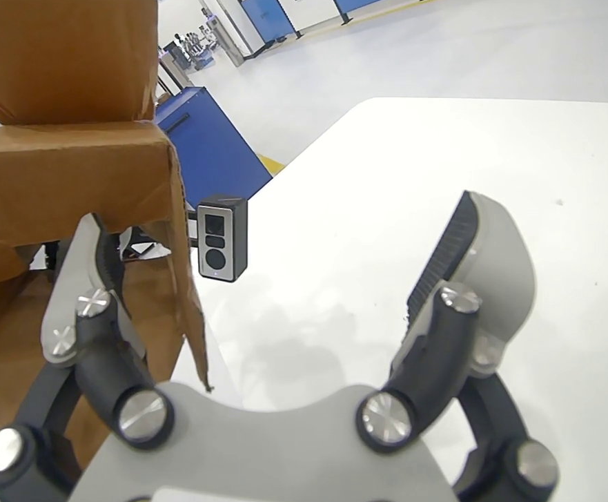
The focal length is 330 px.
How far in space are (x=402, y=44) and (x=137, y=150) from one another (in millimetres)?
3251

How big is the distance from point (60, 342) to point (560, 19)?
8.655ft

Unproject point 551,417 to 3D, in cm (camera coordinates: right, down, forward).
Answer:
(18.6, 12.4, 28.3)

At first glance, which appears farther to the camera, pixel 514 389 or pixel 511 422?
pixel 514 389

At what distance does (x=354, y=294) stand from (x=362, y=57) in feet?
10.497

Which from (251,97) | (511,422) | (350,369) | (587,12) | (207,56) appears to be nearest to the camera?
(511,422)

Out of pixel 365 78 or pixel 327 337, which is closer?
pixel 327 337

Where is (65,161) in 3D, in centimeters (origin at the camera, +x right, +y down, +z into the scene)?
(-8.1, -3.0, 9.9)

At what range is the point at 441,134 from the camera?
563 millimetres

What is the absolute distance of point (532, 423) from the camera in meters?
0.287

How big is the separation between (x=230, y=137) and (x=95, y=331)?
5.127 ft

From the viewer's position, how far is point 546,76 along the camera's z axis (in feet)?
5.090

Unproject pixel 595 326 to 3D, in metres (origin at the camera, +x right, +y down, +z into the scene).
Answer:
(0.240, 0.062, 0.305)

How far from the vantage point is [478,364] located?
0.085 meters

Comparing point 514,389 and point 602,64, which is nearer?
point 514,389

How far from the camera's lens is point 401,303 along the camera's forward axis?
0.406 meters

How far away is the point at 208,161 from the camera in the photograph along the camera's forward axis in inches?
59.13

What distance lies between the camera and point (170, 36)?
5.290 meters

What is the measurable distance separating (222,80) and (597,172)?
5.858 metres

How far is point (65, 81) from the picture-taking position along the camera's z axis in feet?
0.346

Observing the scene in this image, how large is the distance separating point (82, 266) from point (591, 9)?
263.6 cm

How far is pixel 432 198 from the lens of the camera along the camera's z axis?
0.485 meters

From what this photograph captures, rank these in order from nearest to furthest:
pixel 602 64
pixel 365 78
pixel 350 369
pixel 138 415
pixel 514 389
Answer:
pixel 138 415 → pixel 514 389 → pixel 350 369 → pixel 602 64 → pixel 365 78
